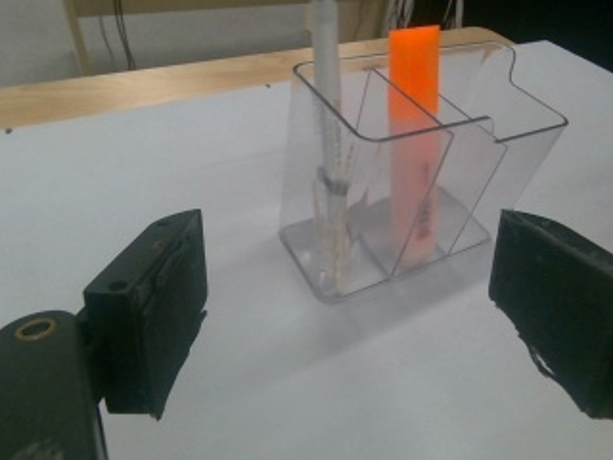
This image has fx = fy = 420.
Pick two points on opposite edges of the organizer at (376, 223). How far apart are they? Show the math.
Physical size ~ 13.5 cm
Edge pixels: (284, 186), (545, 156)
Size in pixels = sqrt((545 - 284)**2 + (186 - 156)**2) = 263 px
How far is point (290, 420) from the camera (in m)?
0.174
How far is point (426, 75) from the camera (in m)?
0.196
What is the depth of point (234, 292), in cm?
21.5
